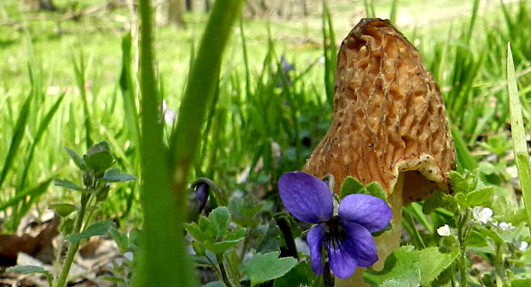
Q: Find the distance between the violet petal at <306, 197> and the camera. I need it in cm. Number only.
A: 17.8
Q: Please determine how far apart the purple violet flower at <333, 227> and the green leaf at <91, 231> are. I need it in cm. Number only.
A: 4.9
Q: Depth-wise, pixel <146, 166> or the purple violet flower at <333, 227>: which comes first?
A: pixel <146, 166>
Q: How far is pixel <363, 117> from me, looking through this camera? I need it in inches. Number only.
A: 8.1
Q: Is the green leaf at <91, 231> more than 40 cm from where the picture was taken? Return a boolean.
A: False
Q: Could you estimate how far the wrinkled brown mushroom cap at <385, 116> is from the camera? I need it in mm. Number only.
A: 204
